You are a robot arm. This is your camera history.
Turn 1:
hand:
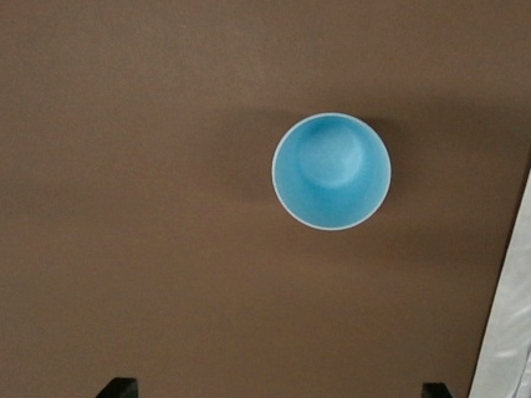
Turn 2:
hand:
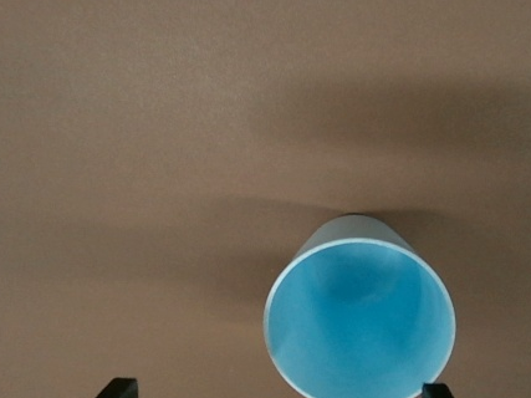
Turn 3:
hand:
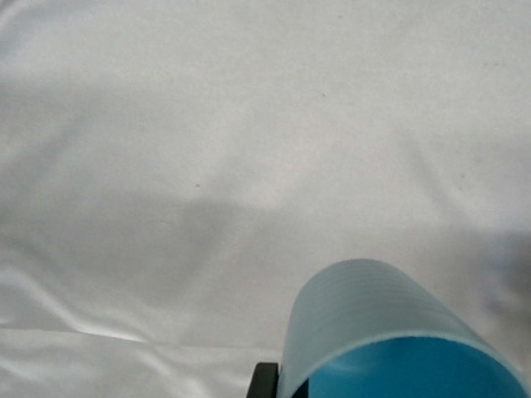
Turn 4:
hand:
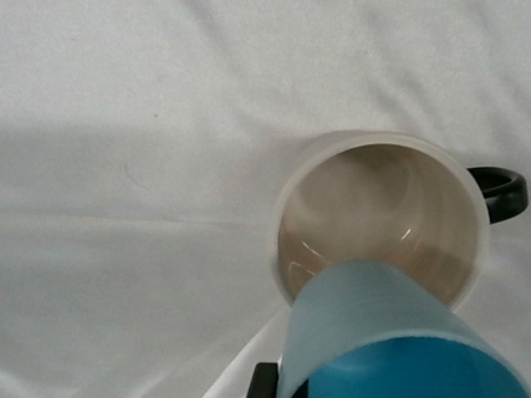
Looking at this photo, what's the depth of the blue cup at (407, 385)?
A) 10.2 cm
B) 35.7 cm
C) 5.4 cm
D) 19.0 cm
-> D
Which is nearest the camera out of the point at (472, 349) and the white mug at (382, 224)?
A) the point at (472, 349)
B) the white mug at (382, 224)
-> A
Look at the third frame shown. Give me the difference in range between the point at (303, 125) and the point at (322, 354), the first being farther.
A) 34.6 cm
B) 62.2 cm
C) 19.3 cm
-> C
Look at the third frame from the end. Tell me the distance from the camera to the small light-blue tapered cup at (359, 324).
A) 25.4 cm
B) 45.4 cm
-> A
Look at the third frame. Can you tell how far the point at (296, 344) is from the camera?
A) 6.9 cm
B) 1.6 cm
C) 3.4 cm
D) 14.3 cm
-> D
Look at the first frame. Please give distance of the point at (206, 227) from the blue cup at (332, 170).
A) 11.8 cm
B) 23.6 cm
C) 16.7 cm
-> A
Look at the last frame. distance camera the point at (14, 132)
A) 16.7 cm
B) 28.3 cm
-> B
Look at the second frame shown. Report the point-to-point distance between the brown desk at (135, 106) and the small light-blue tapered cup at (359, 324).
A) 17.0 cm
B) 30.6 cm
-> A
